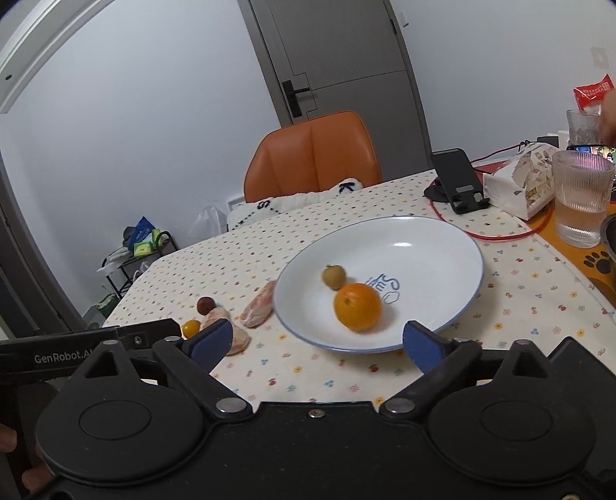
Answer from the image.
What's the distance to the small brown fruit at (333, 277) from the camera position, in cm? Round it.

31cm

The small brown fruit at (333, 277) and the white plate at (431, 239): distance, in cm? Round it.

12cm

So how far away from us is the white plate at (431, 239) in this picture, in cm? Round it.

31cm

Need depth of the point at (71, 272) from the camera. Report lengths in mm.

2028mm

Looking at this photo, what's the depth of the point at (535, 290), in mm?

216mm

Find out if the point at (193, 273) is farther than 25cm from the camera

Yes

